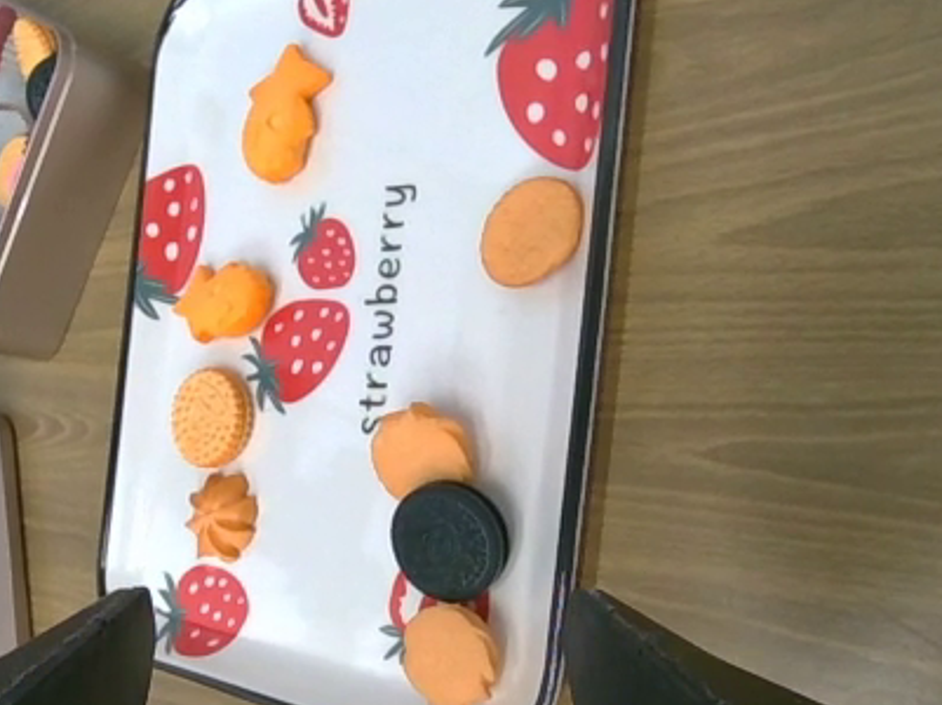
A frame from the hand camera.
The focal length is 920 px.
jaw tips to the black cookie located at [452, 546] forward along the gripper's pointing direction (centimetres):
11.0
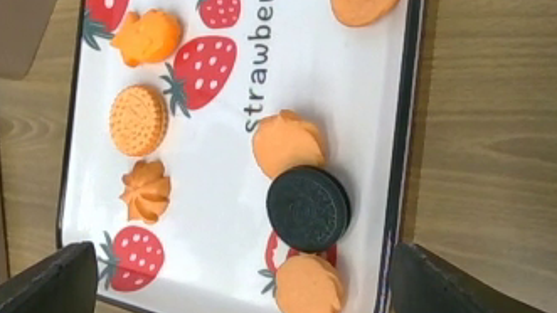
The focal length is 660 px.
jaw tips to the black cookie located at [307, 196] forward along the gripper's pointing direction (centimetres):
11.7
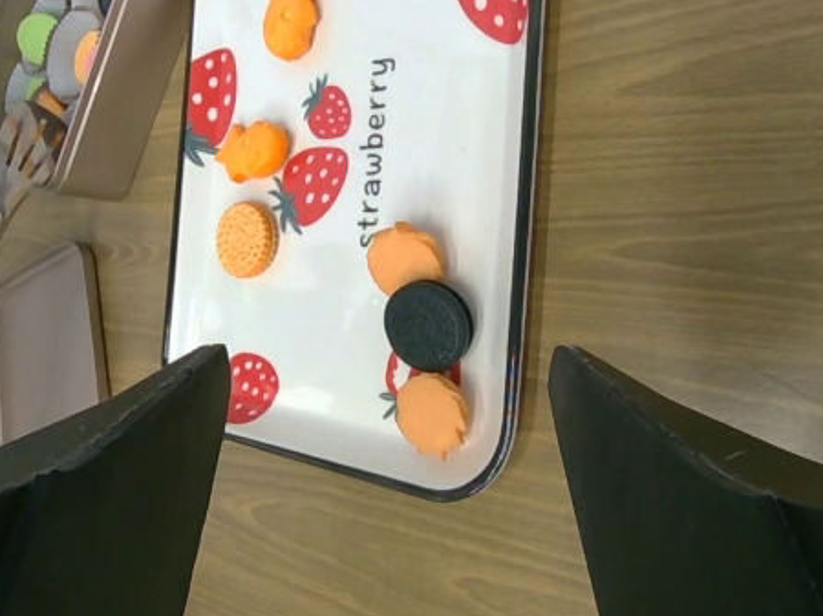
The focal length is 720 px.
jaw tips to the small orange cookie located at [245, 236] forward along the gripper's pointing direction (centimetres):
20.8
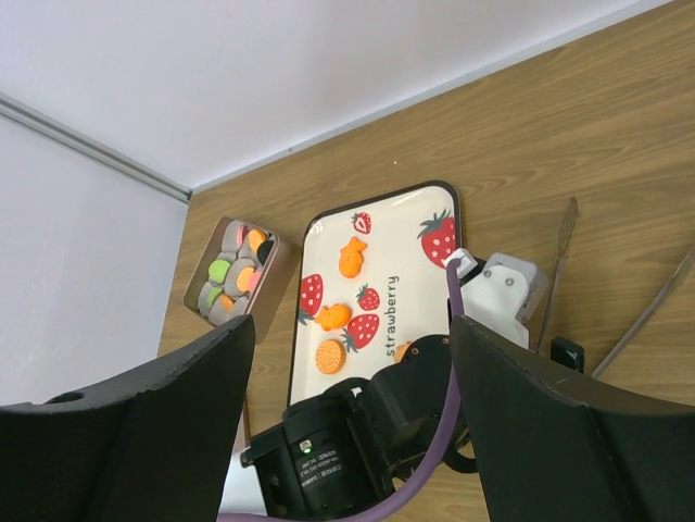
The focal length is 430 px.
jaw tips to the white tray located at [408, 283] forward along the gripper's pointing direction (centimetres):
25.4
